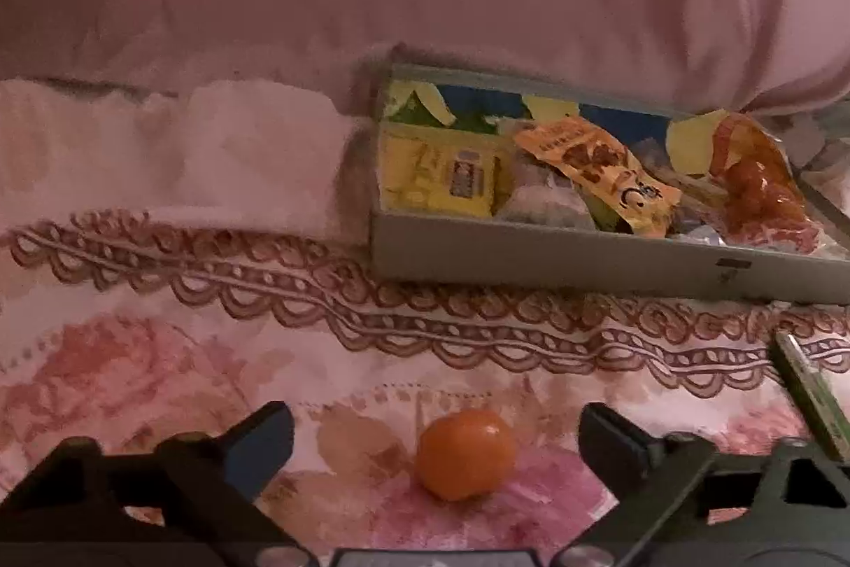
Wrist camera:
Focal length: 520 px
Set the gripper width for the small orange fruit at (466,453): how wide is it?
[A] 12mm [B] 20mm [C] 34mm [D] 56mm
[C]
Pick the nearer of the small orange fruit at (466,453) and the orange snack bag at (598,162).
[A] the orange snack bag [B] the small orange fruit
[B]
